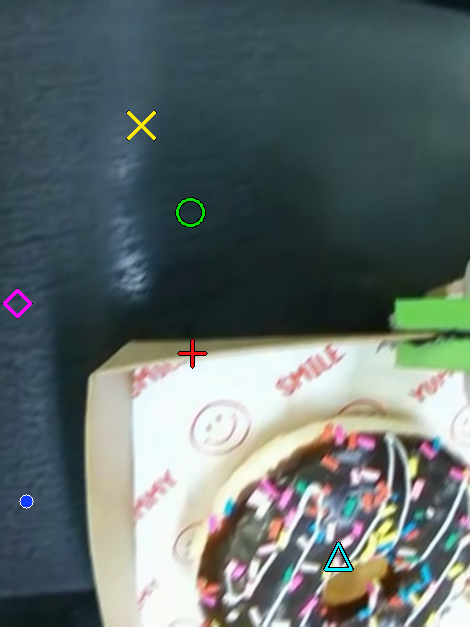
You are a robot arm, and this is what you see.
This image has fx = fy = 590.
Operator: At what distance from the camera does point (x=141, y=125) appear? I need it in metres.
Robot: 0.215
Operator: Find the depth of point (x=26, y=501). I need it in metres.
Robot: 0.219
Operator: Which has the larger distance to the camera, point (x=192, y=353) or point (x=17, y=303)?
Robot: point (x=17, y=303)
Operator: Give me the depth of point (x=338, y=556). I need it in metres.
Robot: 0.153
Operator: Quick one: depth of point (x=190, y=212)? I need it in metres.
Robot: 0.224
